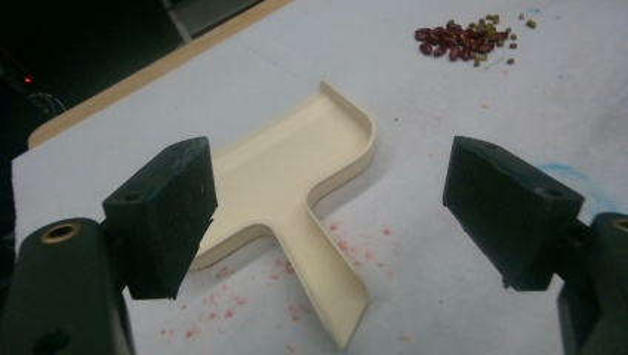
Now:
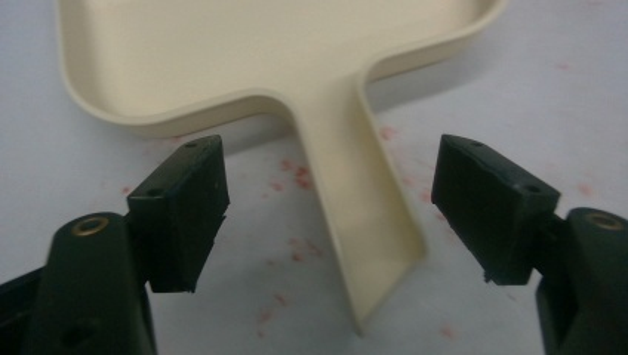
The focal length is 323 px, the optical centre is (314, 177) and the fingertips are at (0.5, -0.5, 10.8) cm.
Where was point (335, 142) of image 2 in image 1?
[304, 240]
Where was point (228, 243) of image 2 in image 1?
[250, 320]
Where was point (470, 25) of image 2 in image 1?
[364, 148]
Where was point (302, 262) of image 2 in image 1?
[300, 319]
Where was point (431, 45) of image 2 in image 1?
[344, 167]
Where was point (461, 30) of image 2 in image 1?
[360, 152]
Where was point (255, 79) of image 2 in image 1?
[250, 218]
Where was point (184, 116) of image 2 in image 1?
[212, 249]
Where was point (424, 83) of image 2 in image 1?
[351, 190]
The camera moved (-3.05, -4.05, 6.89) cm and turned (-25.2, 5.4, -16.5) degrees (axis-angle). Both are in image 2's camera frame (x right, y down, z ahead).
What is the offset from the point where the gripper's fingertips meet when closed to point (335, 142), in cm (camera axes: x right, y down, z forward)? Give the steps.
Same point in image 1: (304, 240)
Lens distortion: small
With the camera's turn undone = (304, 240) rotated by (25.2, -5.4, 16.5) degrees = (276, 87)
Shift in x = 276 - 335 = -59 px
Pixels from centre = 276 - 314 = -38 px
Depth = (focal length * move right - pixels from centre * move ahead) / shift = (323 * (-3.05) - (-38) * 6.89) / (-59) = (-985.15 - (-261.82)) / (-59) = -723.33 / (-59) = 12.3 cm
Right of the camera = (x - centre x) * depth / focal length = (335 - 314) * 12.3 / 323 = 0.8 cm
Down from the camera = (y - centre y) * depth / focal length = (142 - 177) * 12.3 / 323 = -1.3 cm
Offset = (right, down, depth) - fingertips = (0.8, -1.3, 12.3) - (0.5, -0.5, 10.8) = (0.3, -0.8, 1.5) cm
Between the fingers? no
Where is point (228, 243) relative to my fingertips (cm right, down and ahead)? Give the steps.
Same point in image 1: (250, 320)
Lens distortion: small
With the camera's turn undone = (250, 320) rotated by (25.2, -5.4, 16.5) degrees = (207, 146)
Shift in y = 146 - 243 = -97 px
Pixels from centre = 146 - 177 = -31 px
Depth = (focal length * move down - pixels from centre * move ahead) / shift = (323 * (-4.05) - (-31) * 6.89) / (-97) = (-1308.15 - (-213.59)) / (-97) = -1094.56 / (-97) = 11.3 cm
Right of the camera = (x - centre x) * depth / focal length = (228 - 314) * 11.3 / 323 = -3.0 cm
Down from the camera = (y - centre y) * depth / focal length = (243 - 177) * 11.3 / 323 = 2.3 cm
Offset = (right, down, depth) - fingertips = (-3.0, 2.3, 11.3) - (0.5, -0.5, 10.8) = (-3.5, 2.8, 0.5) cm
Between the fingers? no
